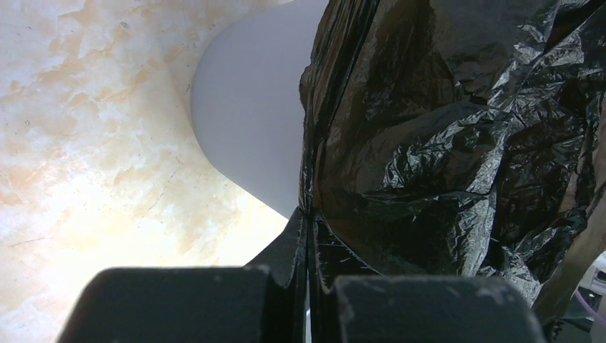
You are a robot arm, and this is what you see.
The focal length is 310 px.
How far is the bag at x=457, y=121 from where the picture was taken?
~5.1 in
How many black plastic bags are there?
There is one black plastic bag.
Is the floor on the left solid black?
No, it's cream and tan.
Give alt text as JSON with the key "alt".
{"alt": "A black gripper at a crinkled black plastic bag, beside a smooth light grey object on a cream marbled surface"}
